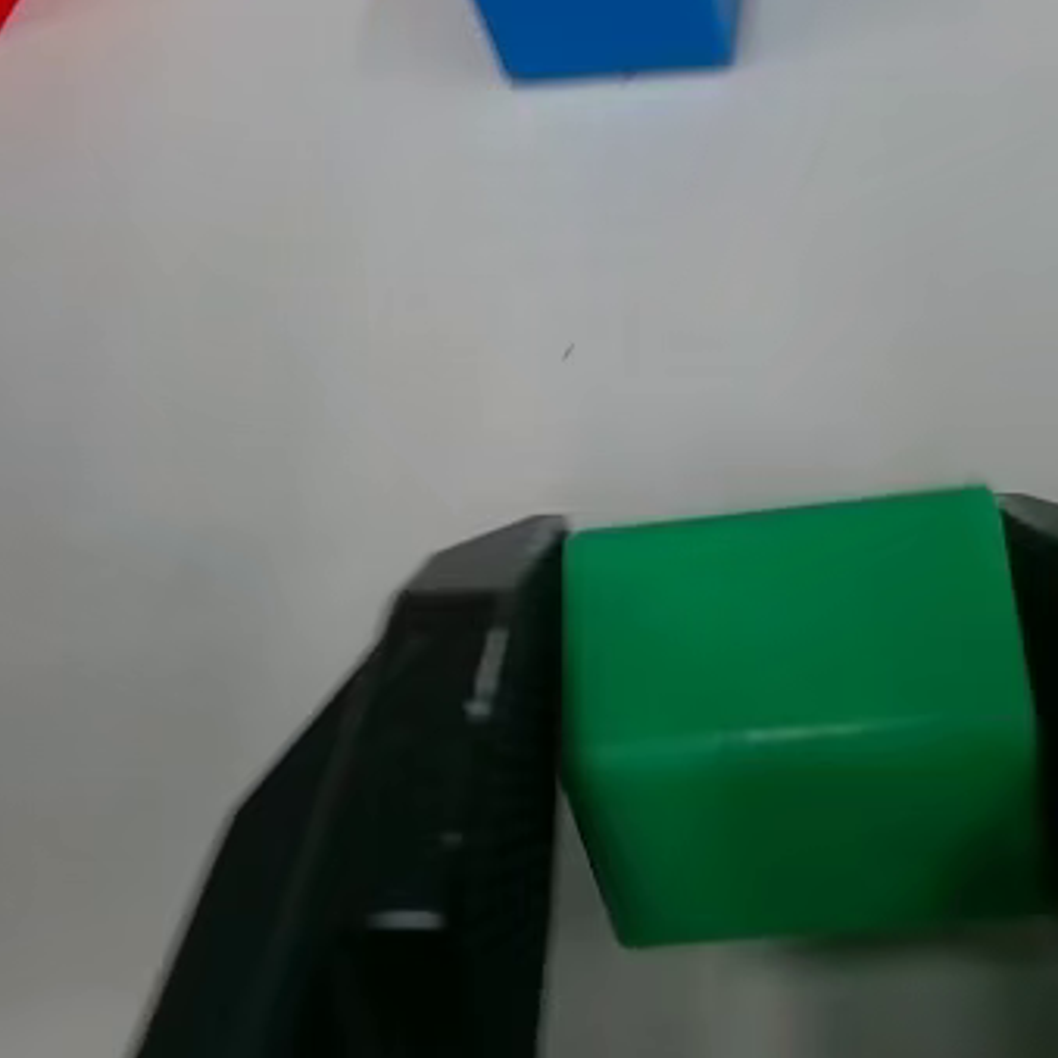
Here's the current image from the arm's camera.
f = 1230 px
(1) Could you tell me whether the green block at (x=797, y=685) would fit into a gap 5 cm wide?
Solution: Yes
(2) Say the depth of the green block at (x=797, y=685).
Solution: Around 7.7 cm
